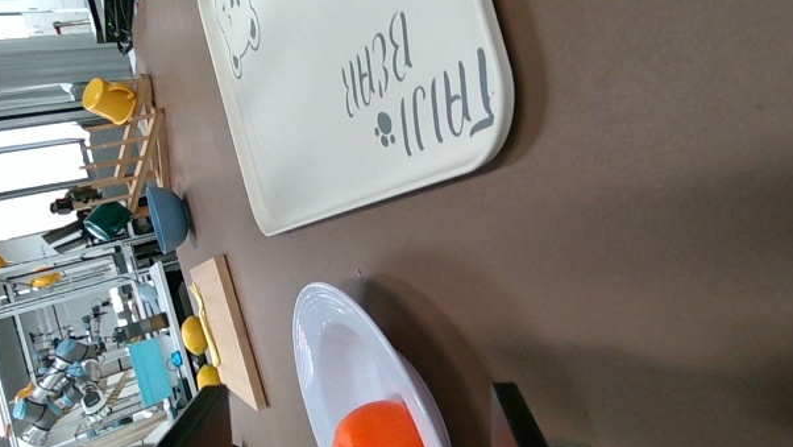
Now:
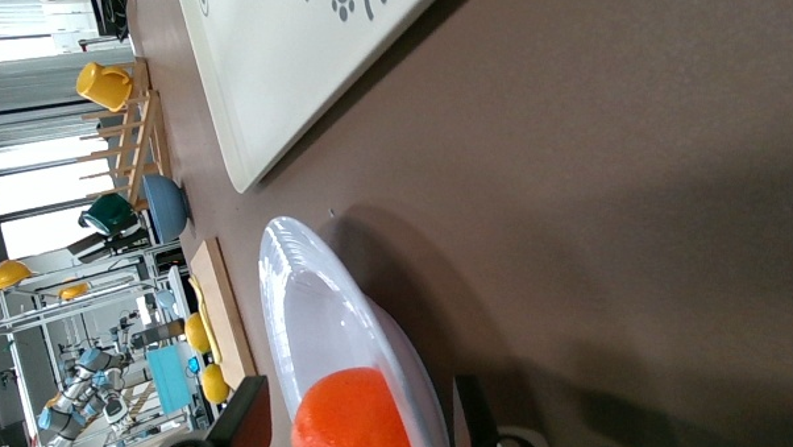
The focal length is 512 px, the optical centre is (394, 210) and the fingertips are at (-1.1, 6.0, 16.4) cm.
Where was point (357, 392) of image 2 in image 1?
[387, 421]
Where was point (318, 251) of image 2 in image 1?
[351, 311]
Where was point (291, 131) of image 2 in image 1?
[328, 207]
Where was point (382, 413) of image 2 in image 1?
[407, 437]
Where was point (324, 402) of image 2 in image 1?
[361, 429]
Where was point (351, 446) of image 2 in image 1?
out of view
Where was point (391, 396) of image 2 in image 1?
[413, 428]
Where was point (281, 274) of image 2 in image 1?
[315, 323]
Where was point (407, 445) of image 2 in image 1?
out of view
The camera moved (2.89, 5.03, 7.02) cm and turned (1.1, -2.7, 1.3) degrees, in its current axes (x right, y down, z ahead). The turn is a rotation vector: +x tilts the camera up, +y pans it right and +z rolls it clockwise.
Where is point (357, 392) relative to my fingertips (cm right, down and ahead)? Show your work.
In image 1: (387, 421)
Lens distortion: small
Corrected for the turn = (387, 421) rotated by (-1.1, 2.7, -1.3) degrees = (416, 433)
Disparity in x = 416 - 357 = 59 px
Pixels from centre = 416 - 394 = 22 px
Depth = (focal length * move right - pixels from centre * move ahead) / disparity = (512 * 2.89 - 22 * 7.02) / 59 = (1479.68 - 154.44) / 59 = 1325.24 / 59 = 22.5 cm
Right of the camera = (x - centre x) * depth / focal length = (357 - 394) * 22.5 / 512 = -1.6 cm
Down from the camera = (y - centre y) * depth / focal length = (392 - 210) * 22.5 / 512 = 8.0 cm
From the fingertips = (right, down, depth) - fingertips = (-1.6, 8.0, 22.5) - (-1.1, 6.0, 16.4) = (-0.5, 2.0, 6.1) cm
Would closing now pinch that exact spot? no
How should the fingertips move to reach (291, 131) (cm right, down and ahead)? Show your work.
In image 1: (328, 207)
Lens distortion: small
Corrected for the turn = (328, 207) rotated by (-1.1, 2.7, -1.3) degrees = (352, 218)
Disparity in y = 218 - 131 = 87 px
Pixels from centre = 218 - 210 = 8 px
Depth = (focal length * move down - pixels from centre * move ahead) / disparity = (512 * 5.03 - 8 * 7.02) / 87 = (2575.36 - 56.16) / 87 = 2519.2 / 87 = 29.0 cm
Right of the camera = (x - centre x) * depth / focal length = (291 - 394) * 29.0 / 512 = -5.8 cm
Down from the camera = (y - centre y) * depth / focal length = (131 - 210) * 29.0 / 512 = -4.5 cm
From the fingertips = (right, down, depth) - fingertips = (-5.8, -4.5, 29.0) - (-1.1, 6.0, 16.4) = (-4.7, -10.5, 12.6) cm
Would closing now pinch that exact spot? no
